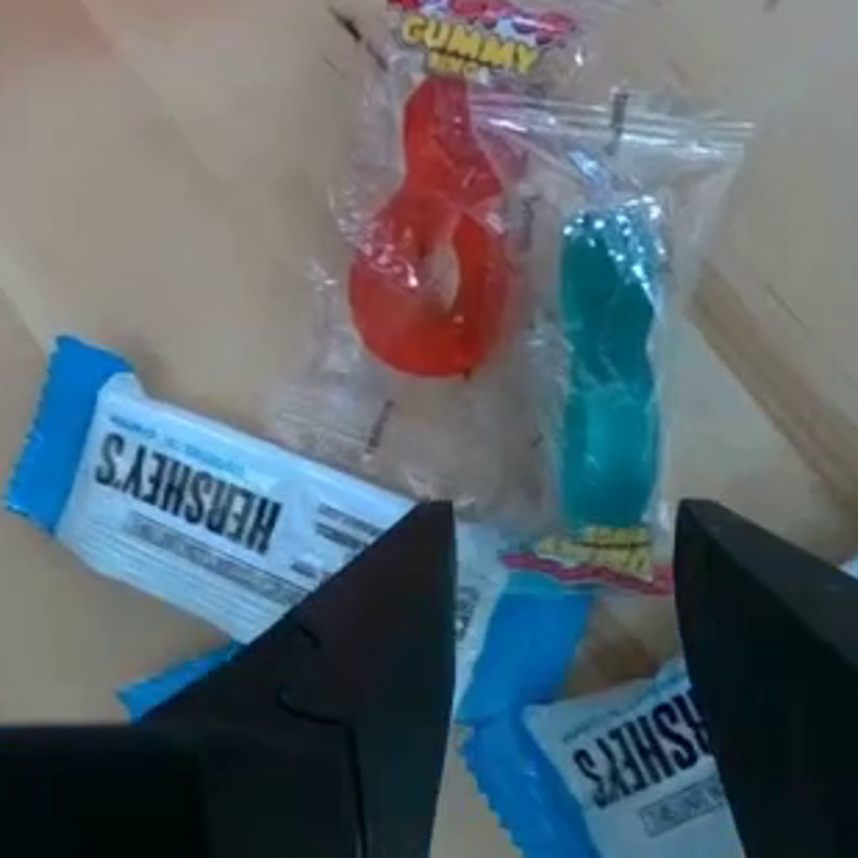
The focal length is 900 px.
Report the longest visible dimension of the teal candy. Round it. Reply in plain English. Taking its longest dimension, the teal candy measures about 4 centimetres.
I need the width of the teal candy. Round it. Reply in plain English. The span of the teal candy from edge to edge is 1 centimetre.
